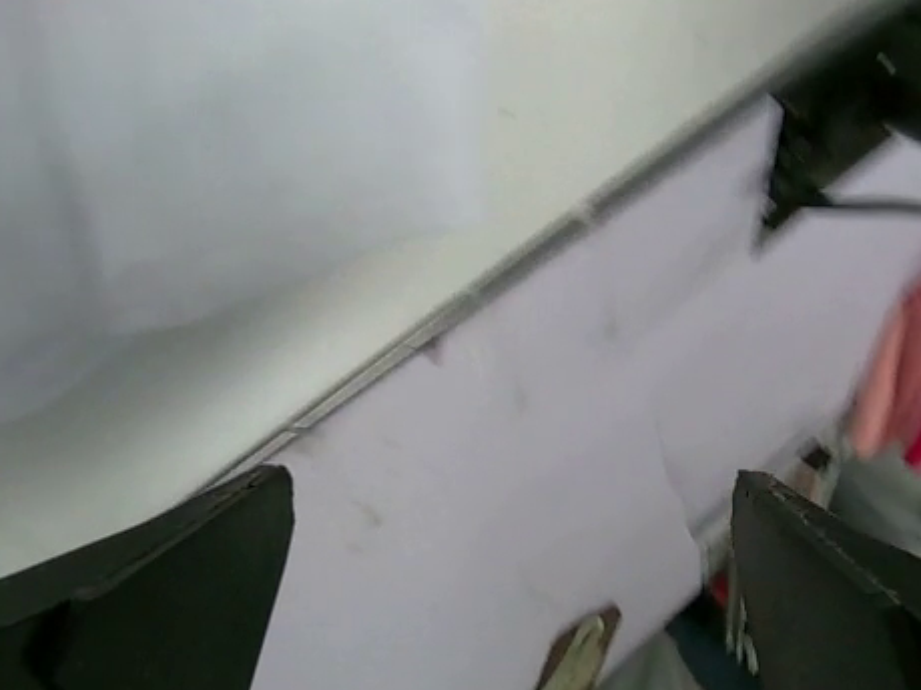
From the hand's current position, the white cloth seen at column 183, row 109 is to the left.
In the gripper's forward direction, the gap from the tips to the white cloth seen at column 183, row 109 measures 12 cm.
